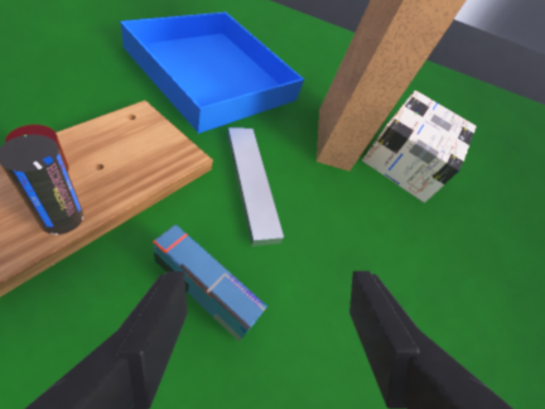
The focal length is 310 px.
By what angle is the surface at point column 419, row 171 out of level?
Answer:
90 degrees
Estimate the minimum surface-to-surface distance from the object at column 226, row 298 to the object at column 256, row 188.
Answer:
1.4 inches
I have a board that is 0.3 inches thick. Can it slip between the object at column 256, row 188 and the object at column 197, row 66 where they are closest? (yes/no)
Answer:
Yes
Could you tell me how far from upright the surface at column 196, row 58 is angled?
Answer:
90 degrees
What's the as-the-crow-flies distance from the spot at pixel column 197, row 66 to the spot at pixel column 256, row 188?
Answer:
6.6 inches
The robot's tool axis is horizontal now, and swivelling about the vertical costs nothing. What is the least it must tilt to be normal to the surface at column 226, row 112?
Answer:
0 degrees
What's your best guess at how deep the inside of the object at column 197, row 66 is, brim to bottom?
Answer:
0.9 inches
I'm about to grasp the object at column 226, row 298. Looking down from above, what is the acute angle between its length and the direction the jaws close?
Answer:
38 degrees
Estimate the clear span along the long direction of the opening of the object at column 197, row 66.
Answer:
5.2 inches
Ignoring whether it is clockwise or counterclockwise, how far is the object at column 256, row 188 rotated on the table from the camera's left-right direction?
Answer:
76 degrees
